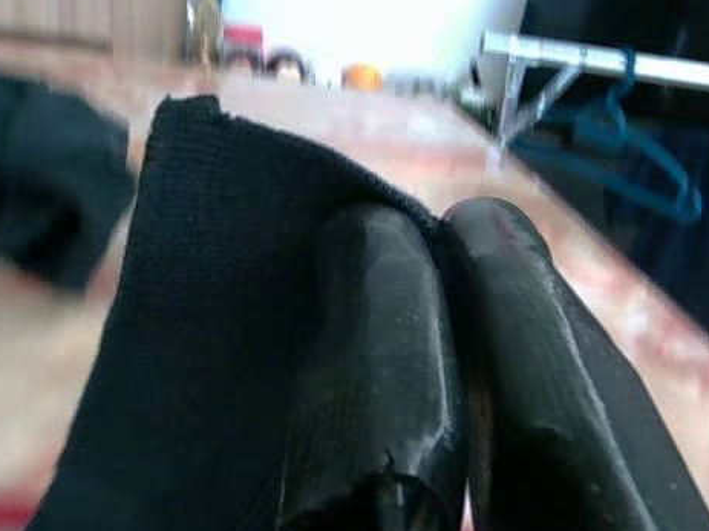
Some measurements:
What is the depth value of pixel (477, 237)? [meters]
0.085 m
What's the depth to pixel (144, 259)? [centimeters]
10.2 cm
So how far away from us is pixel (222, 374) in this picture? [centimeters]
10.7 cm
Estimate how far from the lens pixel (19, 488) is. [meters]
0.172 m
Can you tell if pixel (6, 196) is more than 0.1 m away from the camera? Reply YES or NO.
YES
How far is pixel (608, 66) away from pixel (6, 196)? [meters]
0.883 m
